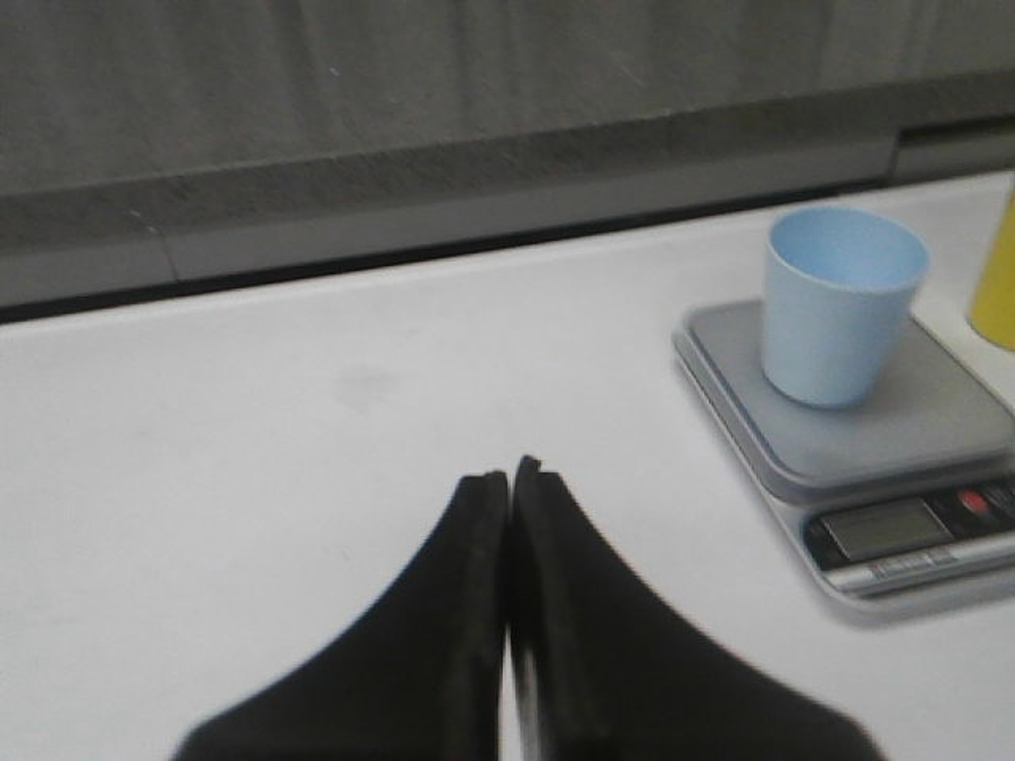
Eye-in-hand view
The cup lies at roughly 36.4cm from the camera.
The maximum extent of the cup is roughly 10.5cm.
